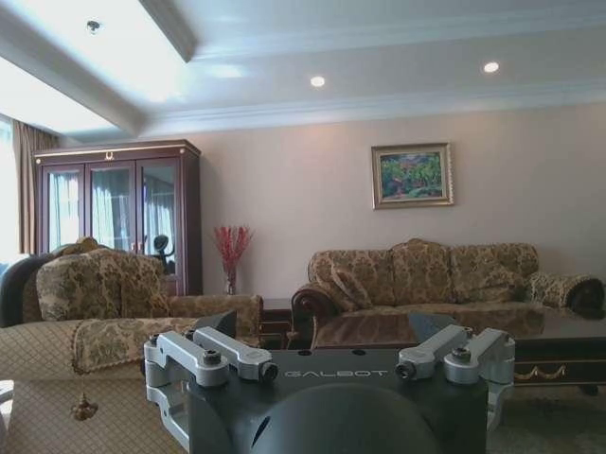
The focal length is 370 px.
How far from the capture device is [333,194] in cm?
382.6

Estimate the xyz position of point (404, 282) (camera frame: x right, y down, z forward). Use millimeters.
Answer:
(911, 455, 3388)

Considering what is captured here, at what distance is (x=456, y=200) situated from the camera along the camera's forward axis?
372.5cm

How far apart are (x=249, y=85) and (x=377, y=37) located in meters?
1.240

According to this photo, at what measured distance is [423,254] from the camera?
344.3 cm

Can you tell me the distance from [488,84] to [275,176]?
2311 millimetres

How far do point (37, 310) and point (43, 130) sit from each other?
3070 millimetres

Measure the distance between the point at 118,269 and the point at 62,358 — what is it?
24.79 inches

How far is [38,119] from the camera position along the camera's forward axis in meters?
3.587

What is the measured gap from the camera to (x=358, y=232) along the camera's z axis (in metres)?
3.779

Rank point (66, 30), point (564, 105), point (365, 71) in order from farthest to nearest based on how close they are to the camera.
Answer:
point (564, 105)
point (365, 71)
point (66, 30)

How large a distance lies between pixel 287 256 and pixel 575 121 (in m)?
3.181

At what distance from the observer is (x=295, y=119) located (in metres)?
3.912

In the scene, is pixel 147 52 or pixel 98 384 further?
pixel 147 52

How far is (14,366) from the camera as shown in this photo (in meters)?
1.435

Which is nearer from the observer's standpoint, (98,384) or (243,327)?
(98,384)

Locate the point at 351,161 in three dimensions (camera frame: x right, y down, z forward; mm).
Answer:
(486, -730, 3836)

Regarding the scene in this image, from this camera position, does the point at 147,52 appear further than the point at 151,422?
Yes

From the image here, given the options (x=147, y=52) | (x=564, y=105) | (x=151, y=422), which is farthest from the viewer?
(x=564, y=105)

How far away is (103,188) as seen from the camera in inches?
142.69

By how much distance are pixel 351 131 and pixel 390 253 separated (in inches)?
52.39

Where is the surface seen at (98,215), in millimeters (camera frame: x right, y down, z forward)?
(-2010, -167, 3616)

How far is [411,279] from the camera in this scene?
3386mm
